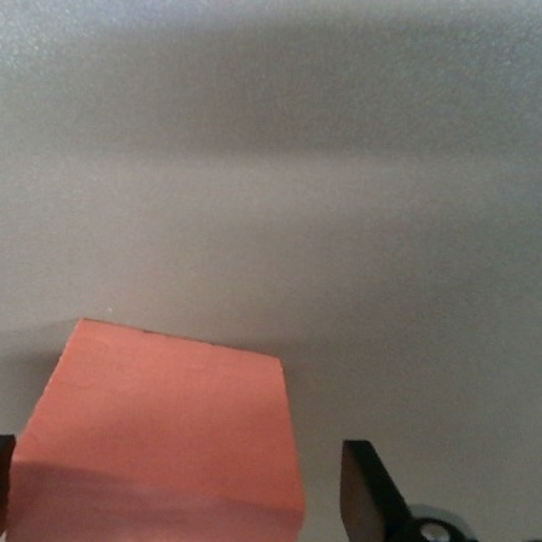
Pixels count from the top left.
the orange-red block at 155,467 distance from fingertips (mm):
53
